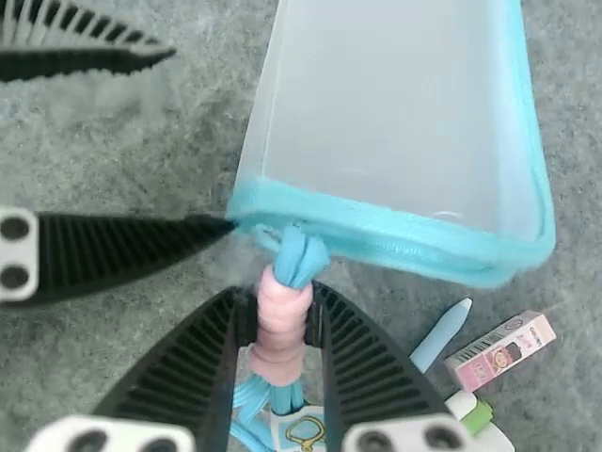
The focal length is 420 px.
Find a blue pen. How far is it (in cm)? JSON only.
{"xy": [441, 338], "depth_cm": 23.5}
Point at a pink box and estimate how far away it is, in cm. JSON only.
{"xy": [500, 348], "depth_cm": 22.9}
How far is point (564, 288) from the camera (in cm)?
25.0
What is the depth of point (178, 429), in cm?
7.3
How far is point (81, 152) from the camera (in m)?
0.222
